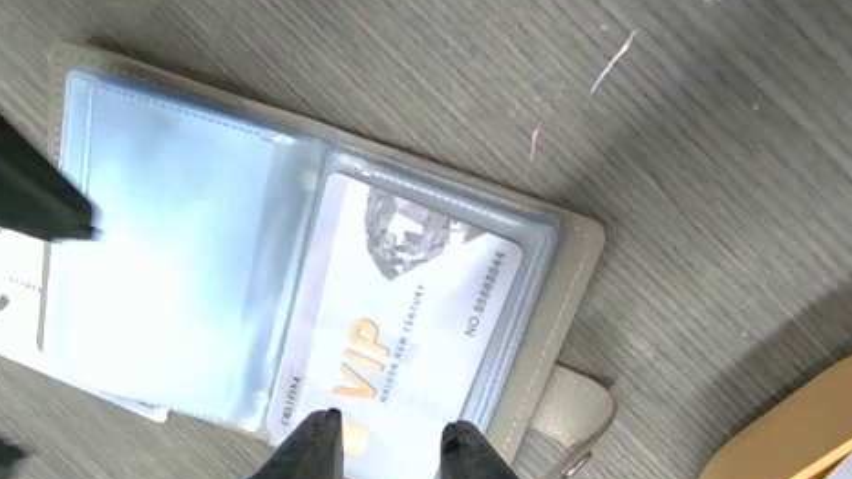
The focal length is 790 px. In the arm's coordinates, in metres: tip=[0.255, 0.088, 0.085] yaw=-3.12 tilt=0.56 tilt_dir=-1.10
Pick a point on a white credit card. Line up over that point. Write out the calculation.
White credit card: at (410, 273)
Spot straight below the gripper: (458, 320)
Gap right in the picture ~ -0.014 m
Gap up in the picture ~ 0.012 m
Picture right, in the arm's axes = (cos(yaw), sin(yaw)) = (cos(-3.12), sin(-3.12)) = (-1.000, -0.022)
Picture up, in the arm's axes = (-sin(yaw), cos(yaw)) = (0.022, -1.000)
Move = gap right * picture right + gap up * picture up = -0.014 * (-1.000, -0.022) + 0.012 * (0.022, -1.000) = (0.014, -0.012) m
New position = tip + move = (0.255, 0.088) + (0.014, -0.012) = (0.269, 0.076) m
Distance to move = sqrt(0.014**2 + (-0.012)**2) = 0.018 m
Lined up to begin with (within 0.02 m)? 0.018 < 0.02, so yes
